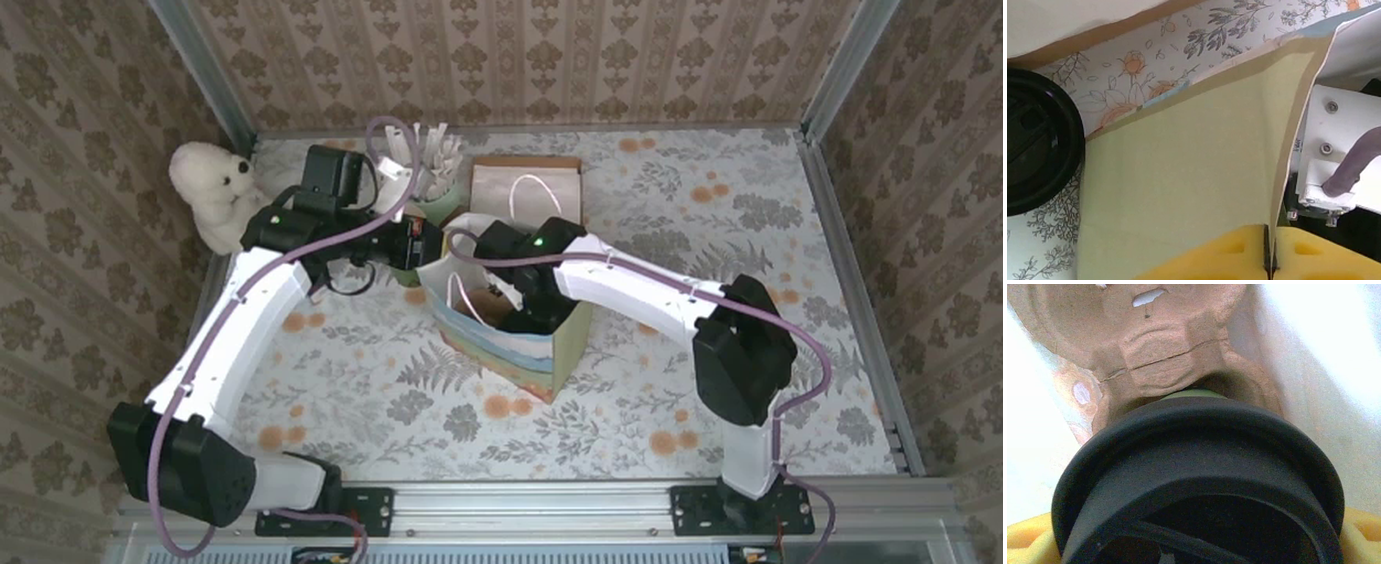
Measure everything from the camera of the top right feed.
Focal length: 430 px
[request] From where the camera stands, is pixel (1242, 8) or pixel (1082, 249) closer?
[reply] Of pixel (1082, 249) and pixel (1242, 8), the one nearer the lens is pixel (1082, 249).
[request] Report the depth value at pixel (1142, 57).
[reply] In camera coordinates, pixel (1142, 57) has a depth of 359 millimetres.
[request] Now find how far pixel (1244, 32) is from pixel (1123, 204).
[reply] The segment joining pixel (1123, 204) and pixel (1244, 32) has a length of 231 millimetres.
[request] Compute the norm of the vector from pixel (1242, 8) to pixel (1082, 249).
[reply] The segment joining pixel (1242, 8) and pixel (1082, 249) has a length of 249 millimetres.
